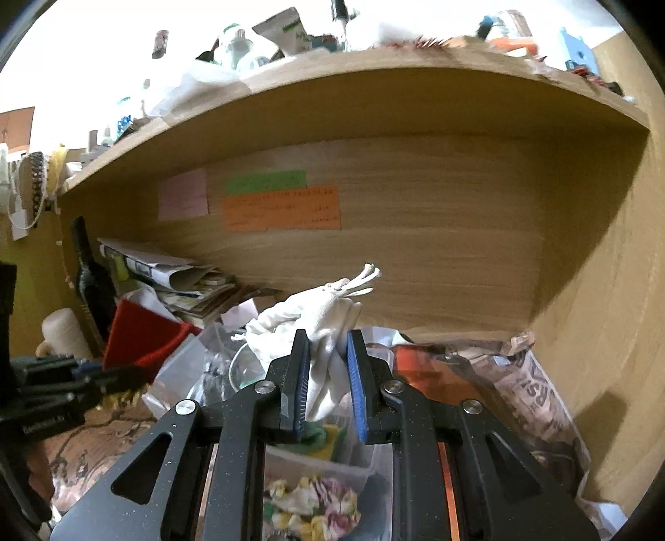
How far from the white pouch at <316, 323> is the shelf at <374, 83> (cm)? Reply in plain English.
14.9 centimeters

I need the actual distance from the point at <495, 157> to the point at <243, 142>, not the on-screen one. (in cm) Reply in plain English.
Estimated: 33.1 centimeters.

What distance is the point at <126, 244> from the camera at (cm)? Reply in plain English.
Roughly 38.1 centimeters from the viewpoint.

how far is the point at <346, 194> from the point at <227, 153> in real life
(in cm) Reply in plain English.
I get 18.8 centimeters.

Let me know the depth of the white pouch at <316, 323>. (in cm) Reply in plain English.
Maybe 12.6 centimeters.

